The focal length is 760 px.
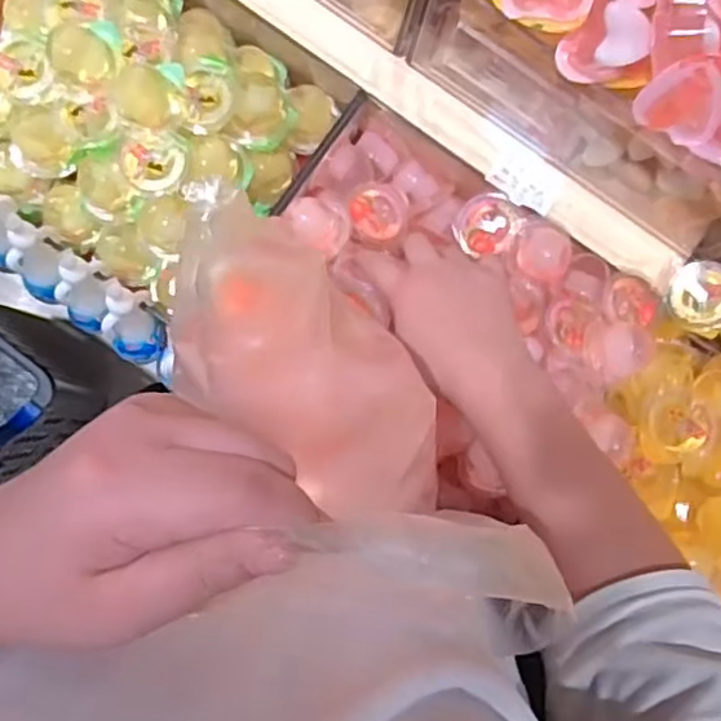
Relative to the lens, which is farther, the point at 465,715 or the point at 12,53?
the point at 12,53

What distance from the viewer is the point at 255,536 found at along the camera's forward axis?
217 millimetres

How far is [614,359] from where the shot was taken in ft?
1.948

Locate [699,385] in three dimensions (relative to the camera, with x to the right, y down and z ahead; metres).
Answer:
(0.266, 0.020, 0.595)

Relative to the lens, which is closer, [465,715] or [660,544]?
[465,715]

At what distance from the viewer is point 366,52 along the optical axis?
0.632m

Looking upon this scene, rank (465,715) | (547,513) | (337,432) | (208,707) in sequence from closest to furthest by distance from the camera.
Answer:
(208,707)
(465,715)
(337,432)
(547,513)

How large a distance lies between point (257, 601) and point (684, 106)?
39.9cm

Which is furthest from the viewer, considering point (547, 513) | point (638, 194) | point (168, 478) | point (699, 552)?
point (638, 194)

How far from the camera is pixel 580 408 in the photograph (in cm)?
58.0

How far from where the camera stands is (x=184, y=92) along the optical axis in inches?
22.97

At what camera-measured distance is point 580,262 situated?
2.029 ft

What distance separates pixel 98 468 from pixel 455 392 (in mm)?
308

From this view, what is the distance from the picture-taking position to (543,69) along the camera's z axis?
512mm

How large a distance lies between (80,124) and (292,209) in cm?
17.1

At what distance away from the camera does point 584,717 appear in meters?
0.411

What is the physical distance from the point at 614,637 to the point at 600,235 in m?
0.353

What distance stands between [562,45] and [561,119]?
117 millimetres

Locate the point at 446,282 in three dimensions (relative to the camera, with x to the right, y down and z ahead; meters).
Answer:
(0.059, -0.054, 0.526)

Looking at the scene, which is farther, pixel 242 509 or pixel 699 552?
pixel 699 552

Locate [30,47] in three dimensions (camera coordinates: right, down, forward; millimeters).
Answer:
(-250, -237, 577)

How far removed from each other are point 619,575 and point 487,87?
0.395 m

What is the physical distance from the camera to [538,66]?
51.4 cm
